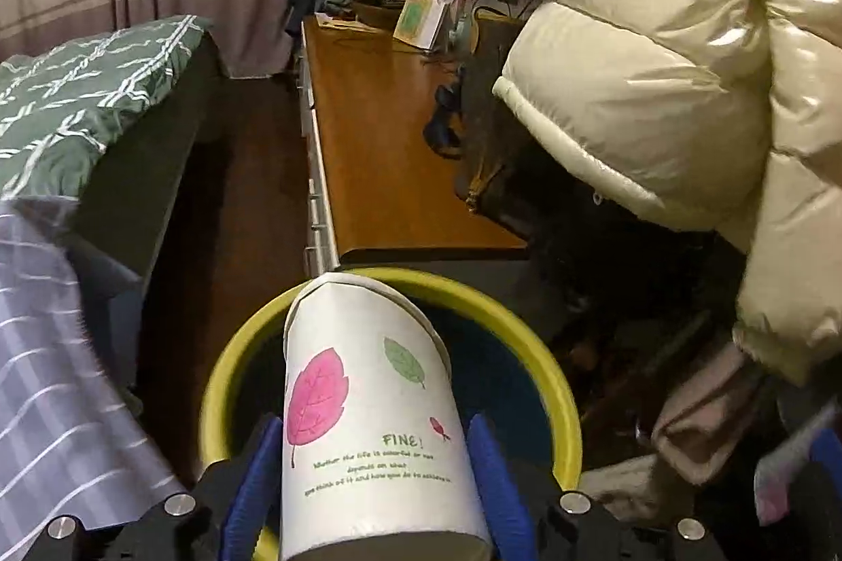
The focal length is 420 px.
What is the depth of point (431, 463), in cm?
8.9
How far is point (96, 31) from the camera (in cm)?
169.0
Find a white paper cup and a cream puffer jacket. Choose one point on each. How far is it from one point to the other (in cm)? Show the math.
White paper cup: at (377, 439), depth ≈ 9.2 cm
Cream puffer jacket: at (683, 79), depth ≈ 16.4 cm
Offset across the image ≈ 25.1 cm
Depth offset = 16.4 - 9.2 = 7.2 cm
Total distance = sqrt(offset across the image^2 + depth offset^2) = sqrt(25.1^2 + 7.2^2) = 26.1 cm
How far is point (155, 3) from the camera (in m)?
1.70
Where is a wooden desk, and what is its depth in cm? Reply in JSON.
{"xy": [384, 147], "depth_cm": 68.4}
